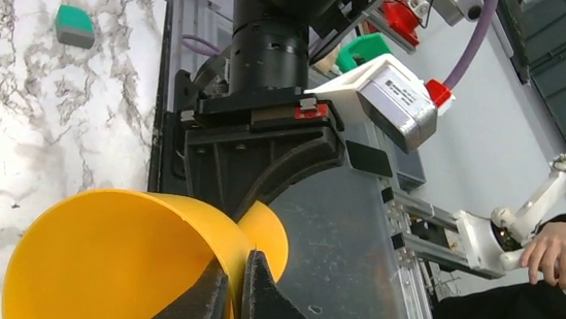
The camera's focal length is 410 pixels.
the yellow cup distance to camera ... 17.5 cm.
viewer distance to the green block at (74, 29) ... 53.0 cm.
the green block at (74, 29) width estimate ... 4.7 cm.
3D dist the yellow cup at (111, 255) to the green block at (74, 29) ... 47.4 cm.
